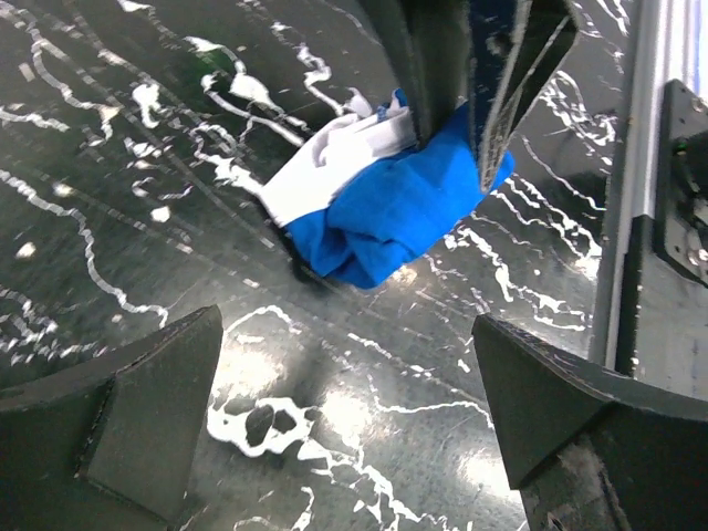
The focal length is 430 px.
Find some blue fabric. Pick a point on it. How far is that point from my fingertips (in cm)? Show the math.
Where the fingertips would meet: at (350, 325), depth ≈ 14.9 cm
Blue fabric: at (412, 196), depth ≈ 17.8 cm
Ahead = object depth − fingertip depth = 17.8 − 14.9 = 2.9 cm
Right of the fingertips ≈ 2.5 cm
Down from the fingertips ≈ -4.9 cm
Distance = √(ahead² + right² + down²) = √(2.9² + 2.5² + (-4.9)²) = 6.2 cm
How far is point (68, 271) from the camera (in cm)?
16.1
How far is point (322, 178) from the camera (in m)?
0.197
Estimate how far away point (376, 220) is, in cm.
17.5
